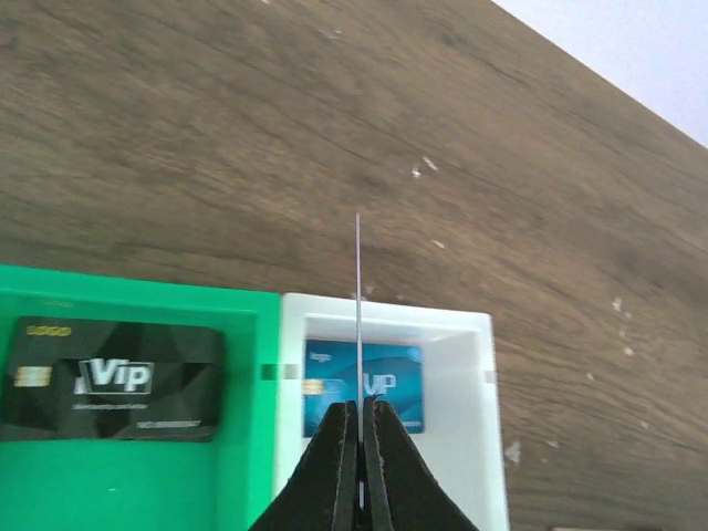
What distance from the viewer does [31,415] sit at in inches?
7.39

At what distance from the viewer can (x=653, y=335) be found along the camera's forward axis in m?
0.430

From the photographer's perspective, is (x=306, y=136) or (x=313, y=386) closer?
(x=313, y=386)

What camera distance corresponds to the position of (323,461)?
65 mm

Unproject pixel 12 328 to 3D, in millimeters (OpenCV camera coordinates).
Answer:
(-155, 26, 192)

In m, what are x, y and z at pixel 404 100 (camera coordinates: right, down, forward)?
(0.039, -0.145, 0.371)

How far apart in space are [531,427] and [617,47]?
1.424 feet

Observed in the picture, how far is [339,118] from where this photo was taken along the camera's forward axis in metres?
0.336

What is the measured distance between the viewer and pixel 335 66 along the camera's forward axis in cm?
34.9

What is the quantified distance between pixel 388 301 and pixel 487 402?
105mm

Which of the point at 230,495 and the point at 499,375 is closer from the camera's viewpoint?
the point at 230,495

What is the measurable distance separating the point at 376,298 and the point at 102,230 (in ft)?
0.578

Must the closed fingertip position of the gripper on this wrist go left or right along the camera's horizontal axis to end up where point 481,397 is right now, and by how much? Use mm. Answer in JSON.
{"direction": "right", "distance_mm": 65}

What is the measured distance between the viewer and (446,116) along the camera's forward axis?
38.7 cm

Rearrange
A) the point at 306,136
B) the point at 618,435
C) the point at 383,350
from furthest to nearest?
the point at 618,435 → the point at 306,136 → the point at 383,350

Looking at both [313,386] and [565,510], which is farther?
[565,510]

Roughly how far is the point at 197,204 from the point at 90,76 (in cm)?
10.1

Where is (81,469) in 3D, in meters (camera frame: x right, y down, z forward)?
(-0.134, 0.097, 0.207)

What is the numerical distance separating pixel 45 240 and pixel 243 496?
172mm

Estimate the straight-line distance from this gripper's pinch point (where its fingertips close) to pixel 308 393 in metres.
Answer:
0.154

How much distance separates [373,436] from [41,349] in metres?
0.189

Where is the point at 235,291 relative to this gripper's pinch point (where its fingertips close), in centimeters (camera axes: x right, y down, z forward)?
(-5.4, -2.5, 9.3)

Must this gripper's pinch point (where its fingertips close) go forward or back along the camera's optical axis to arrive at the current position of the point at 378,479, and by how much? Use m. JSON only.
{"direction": "back", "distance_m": 0.034}

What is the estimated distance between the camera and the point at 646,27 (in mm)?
458

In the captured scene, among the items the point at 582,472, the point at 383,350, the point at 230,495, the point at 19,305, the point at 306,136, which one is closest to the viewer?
the point at 19,305

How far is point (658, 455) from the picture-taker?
388 mm

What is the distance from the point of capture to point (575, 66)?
0.501 m
